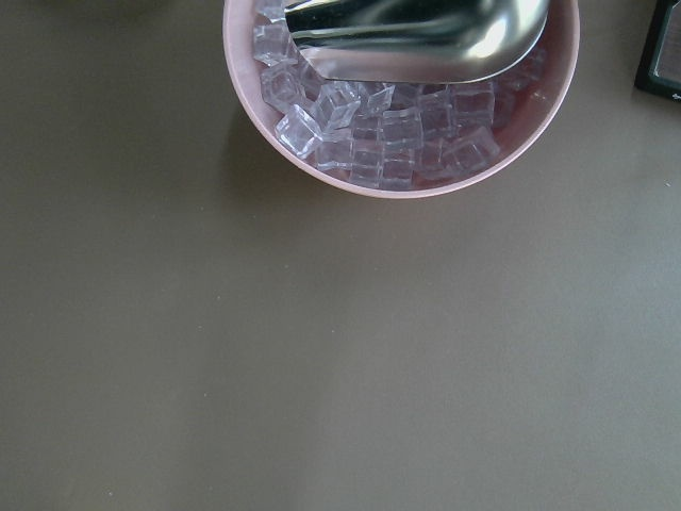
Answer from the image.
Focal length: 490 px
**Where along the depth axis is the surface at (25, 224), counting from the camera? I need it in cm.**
36.9 centimeters

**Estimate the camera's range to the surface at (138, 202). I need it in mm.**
369 millimeters

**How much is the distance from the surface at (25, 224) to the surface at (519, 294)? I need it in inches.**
14.6 inches

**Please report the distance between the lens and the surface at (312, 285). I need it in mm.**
361 millimeters

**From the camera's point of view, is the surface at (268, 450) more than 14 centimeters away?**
yes

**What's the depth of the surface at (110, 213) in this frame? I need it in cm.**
36.8 centimeters

